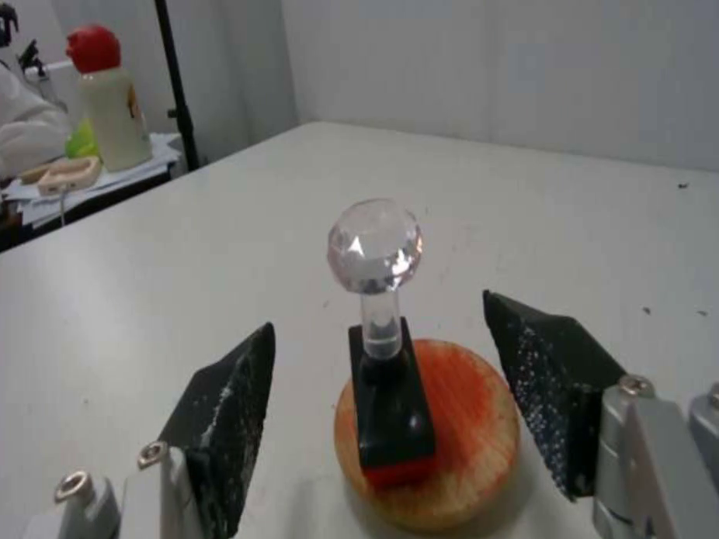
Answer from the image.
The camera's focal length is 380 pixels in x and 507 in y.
**Question:** Check the photo: how much farther is pixel [36, 317] than pixel [641, 291], in cm?
**Answer:** Approximately 8.5 centimeters

**Question:** Estimate the camera's range to pixel [158, 349]. I need it in cm.
**Answer:** Approximately 24.0 centimeters

**Question:** Which of these is closer to the viewer: pixel [13, 493] or pixel [226, 236]?
**Answer:** Pixel [13, 493]

**Question:** Distance from camera to pixel [302, 452]: does it exceed 30 centimeters? Return a boolean.
**Answer:** False

**Question:** How far from the camera would you say pixel [420, 488] is, in cm?
**Answer:** Approximately 12.9 centimeters

**Question:** So how far is pixel [36, 317] from pixel [420, 488], in cm?
**Answer:** Approximately 31.9 centimeters

**Question:** how far is it pixel [302, 452] to pixel [13, 493]
I need it in cm.
**Answer:** Approximately 13.9 centimeters

**Question:** What is the distance between pixel [158, 349] and pixel [226, 236], measured point to point, in cm?
**Answer:** Approximately 12.2 centimeters

